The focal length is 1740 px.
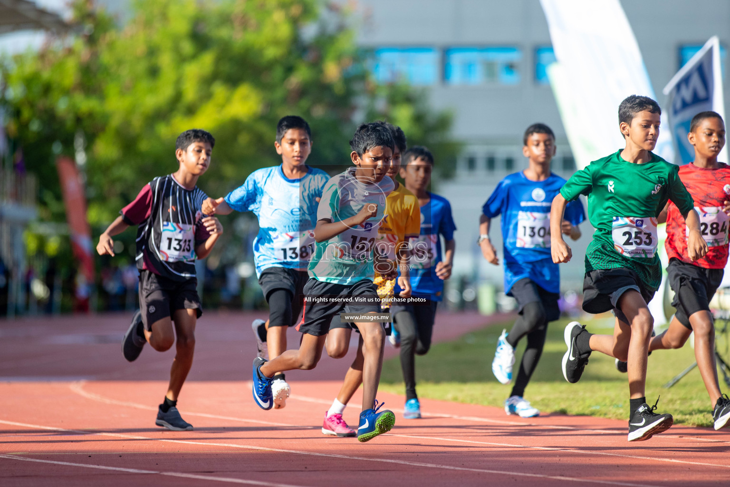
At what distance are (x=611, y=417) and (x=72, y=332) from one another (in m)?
25.8

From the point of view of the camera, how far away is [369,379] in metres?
10.5

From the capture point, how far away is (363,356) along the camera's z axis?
11.4 metres

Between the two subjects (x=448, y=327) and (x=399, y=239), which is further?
(x=448, y=327)

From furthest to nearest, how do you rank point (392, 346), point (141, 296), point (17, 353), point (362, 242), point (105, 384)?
point (392, 346) → point (17, 353) → point (105, 384) → point (141, 296) → point (362, 242)

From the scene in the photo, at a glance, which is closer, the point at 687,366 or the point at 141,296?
the point at 141,296

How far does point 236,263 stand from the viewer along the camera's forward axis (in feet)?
245

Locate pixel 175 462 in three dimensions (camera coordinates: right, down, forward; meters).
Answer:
(-1.08, 1.24, 9.91)

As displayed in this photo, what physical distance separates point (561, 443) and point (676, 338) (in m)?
1.85

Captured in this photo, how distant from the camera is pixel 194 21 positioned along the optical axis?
197ft

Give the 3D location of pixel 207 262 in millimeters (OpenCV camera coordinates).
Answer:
(-6388, 783, 70687)

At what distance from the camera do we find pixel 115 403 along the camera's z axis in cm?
1575

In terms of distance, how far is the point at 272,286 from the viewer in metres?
12.6

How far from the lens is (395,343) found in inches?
604

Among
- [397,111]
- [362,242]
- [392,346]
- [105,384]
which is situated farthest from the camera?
[397,111]

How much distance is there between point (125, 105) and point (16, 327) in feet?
52.0

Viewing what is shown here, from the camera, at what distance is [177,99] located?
5647 centimetres

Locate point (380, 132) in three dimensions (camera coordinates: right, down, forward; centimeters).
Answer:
(10, -68, 1069)

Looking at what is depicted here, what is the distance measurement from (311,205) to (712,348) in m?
3.14

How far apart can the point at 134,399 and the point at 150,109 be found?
130 ft

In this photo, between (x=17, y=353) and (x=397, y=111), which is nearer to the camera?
(x=17, y=353)

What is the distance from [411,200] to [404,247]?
67 centimetres

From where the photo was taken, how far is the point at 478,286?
244ft
